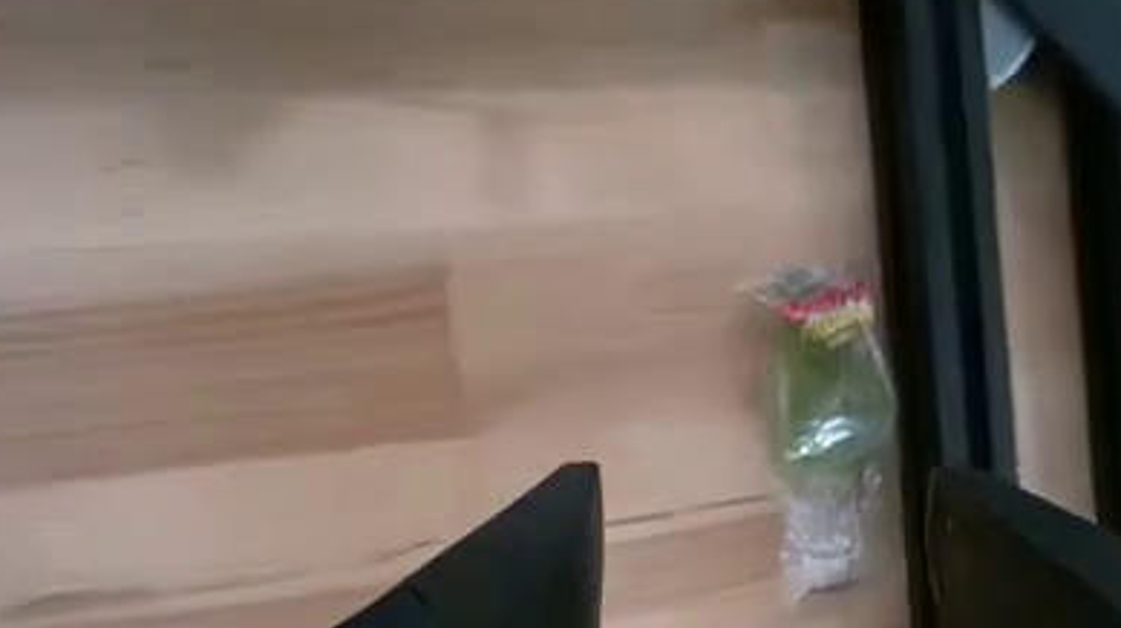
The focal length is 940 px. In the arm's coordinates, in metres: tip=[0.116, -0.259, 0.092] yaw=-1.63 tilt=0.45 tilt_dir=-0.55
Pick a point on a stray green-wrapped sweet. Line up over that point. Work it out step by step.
Stray green-wrapped sweet: pixel (825, 422)
Where the gripper would land: (638, 439)
Offset right in the image ≈ 0.045 m
Offset up in the image ≈ 0.004 m
Image right, in the arm's axes = (cos(yaw), sin(yaw)) = (cos(-1.63), sin(-1.63)) = (-0.059, -0.998)
Image up, in the arm's axes = (-sin(yaw), cos(yaw)) = (0.998, -0.059)
Move = offset right × image right + offset up × image up = 0.045 × (-0.059, -0.998) + 0.004 × (0.998, -0.059) = (0.001, -0.045) m
New position = tip + move = (0.116, -0.259) + (0.001, -0.045) = (0.117, -0.304) m
Length of the move = √(0.001² + (-0.045)²) = 0.045 m
Lined up before moving (within 0.02 m)? 0.045 ≥ 0.02, so no
